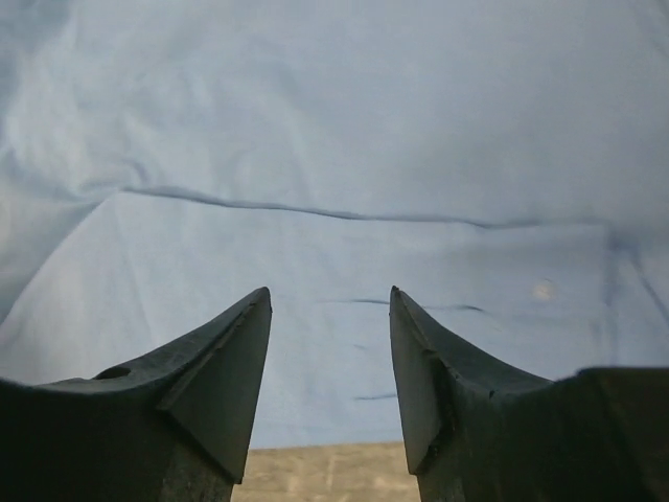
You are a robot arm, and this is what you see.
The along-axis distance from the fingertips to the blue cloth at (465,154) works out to 4 inches.
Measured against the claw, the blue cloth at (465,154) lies right.
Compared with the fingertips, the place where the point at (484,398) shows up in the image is lower.
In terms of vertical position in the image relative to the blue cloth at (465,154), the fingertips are further down.
